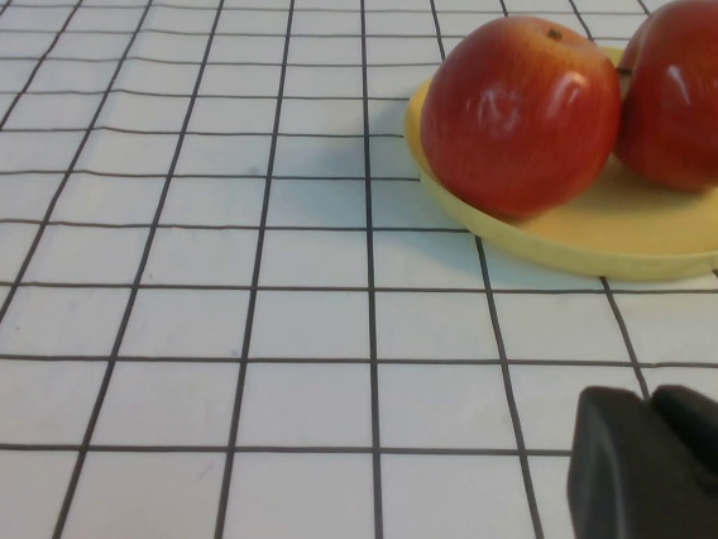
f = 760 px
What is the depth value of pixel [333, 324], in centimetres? 30 centimetres
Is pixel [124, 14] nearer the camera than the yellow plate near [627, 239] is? nope
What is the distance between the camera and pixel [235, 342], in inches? 11 inches
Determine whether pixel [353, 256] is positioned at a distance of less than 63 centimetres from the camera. yep
